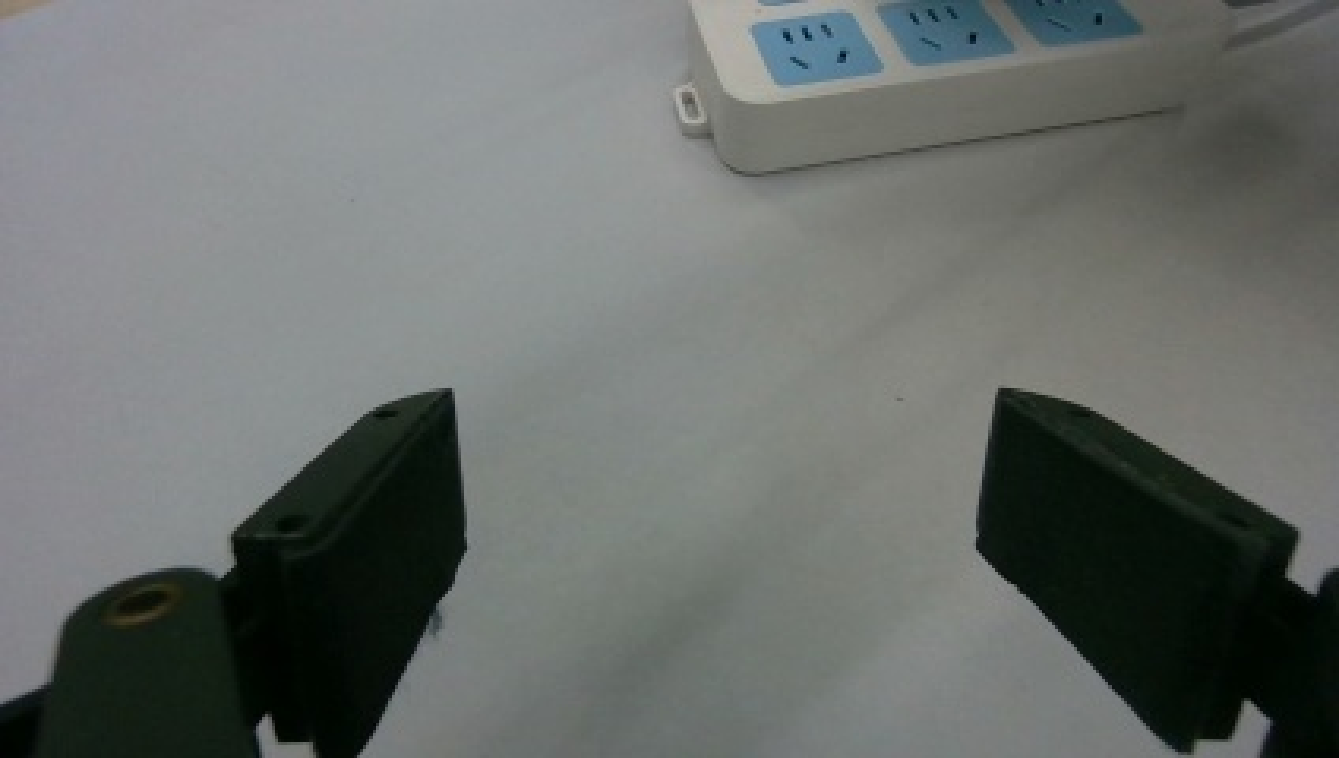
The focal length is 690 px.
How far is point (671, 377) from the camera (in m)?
0.183
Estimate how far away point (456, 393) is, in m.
0.182
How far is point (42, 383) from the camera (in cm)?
18.8
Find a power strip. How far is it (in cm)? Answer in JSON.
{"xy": [835, 80], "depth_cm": 20.3}
